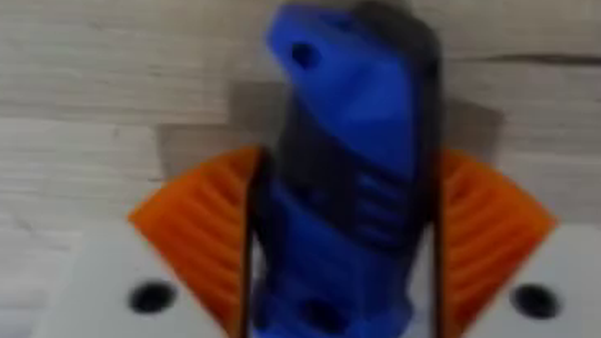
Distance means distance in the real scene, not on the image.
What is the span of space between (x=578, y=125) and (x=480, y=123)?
34 mm

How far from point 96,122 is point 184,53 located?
4.0cm

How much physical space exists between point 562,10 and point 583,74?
2.4cm

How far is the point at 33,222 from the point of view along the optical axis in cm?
22.5

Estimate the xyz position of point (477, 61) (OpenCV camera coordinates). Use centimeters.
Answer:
(5.5, -3.4, 18.4)

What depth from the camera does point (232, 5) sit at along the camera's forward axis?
174 millimetres

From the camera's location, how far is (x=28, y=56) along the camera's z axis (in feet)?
0.607

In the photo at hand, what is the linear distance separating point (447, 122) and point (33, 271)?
0.166 m

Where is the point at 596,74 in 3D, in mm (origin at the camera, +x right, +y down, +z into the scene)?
(94, -30, 186)

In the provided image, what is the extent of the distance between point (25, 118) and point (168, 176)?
4.9 cm

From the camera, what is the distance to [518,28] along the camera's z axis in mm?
177

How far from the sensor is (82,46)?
0.183 metres

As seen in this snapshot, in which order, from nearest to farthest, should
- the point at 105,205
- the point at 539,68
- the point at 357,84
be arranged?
1. the point at 357,84
2. the point at 539,68
3. the point at 105,205

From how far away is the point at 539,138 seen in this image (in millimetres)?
201

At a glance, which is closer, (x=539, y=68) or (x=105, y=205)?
(x=539, y=68)

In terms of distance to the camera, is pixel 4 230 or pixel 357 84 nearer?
pixel 357 84

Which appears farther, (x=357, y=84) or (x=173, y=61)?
(x=173, y=61)

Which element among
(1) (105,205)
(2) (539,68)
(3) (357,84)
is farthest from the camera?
(1) (105,205)

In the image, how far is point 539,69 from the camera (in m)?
0.185

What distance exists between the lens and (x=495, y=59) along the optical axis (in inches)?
7.21

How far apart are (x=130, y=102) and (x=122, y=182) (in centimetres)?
3.3

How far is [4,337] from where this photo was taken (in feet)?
0.859

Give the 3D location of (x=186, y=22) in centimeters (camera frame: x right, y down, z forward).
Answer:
(-3.4, -4.4, 17.8)
